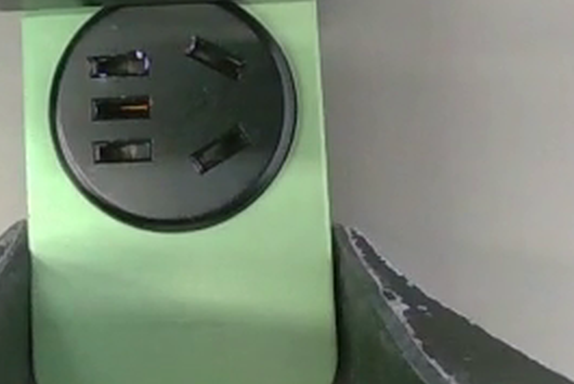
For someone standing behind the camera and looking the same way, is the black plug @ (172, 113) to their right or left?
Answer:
left
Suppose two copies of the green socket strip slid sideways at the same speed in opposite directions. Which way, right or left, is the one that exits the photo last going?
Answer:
right
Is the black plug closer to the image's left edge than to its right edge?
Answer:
yes
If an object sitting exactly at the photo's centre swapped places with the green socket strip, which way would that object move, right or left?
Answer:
left
